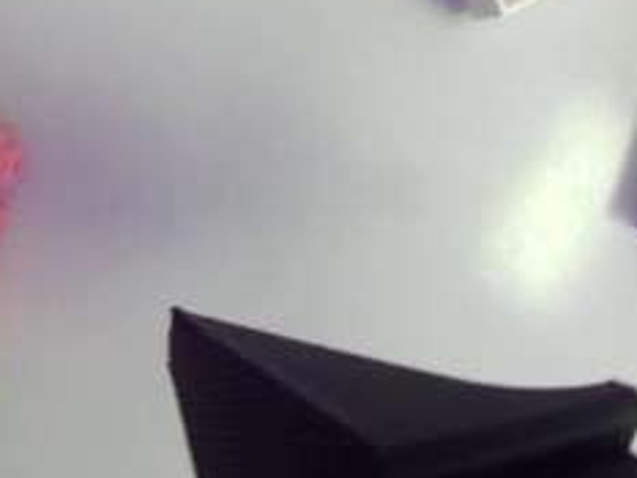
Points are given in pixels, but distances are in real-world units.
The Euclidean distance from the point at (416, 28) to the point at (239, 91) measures 4.6 cm.
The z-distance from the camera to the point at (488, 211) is 15.7 cm.
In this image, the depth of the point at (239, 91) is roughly 14.3 cm.
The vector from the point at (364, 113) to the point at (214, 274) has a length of 5.4 cm.
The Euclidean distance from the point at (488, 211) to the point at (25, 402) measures 13.6 cm.
